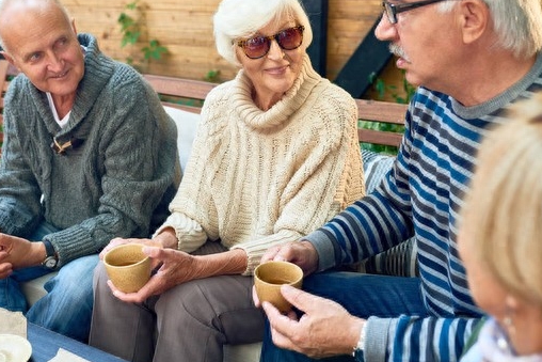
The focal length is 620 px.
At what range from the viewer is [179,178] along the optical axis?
2652 mm

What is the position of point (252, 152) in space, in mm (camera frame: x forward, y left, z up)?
(2197, 66, 102)

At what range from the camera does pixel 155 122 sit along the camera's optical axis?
2470 millimetres

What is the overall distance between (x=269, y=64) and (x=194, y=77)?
330 centimetres

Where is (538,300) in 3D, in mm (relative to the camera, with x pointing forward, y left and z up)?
(734, -311, -139)

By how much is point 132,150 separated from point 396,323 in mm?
1272

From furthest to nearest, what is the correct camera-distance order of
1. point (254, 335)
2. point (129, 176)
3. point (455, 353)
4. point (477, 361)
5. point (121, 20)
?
point (121, 20) > point (129, 176) > point (254, 335) > point (455, 353) > point (477, 361)

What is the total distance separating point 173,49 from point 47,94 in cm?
303

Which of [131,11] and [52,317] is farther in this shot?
[131,11]

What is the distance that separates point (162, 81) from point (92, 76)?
2.99 ft

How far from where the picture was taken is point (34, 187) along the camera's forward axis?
257 centimetres

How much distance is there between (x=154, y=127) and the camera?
2458 mm

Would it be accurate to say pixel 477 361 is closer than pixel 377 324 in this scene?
Yes

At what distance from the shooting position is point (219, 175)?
7.40ft

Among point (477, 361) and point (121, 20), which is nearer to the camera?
point (477, 361)

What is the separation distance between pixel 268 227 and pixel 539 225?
148 centimetres

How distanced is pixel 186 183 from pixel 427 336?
1.12 meters

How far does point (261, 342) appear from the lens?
1975mm

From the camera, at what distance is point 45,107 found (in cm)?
242

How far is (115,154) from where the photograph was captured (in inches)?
92.5

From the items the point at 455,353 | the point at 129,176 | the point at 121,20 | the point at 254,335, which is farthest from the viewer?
the point at 121,20

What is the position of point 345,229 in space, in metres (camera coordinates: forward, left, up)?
(1.95, -0.23, -0.15)

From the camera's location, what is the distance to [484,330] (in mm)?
953
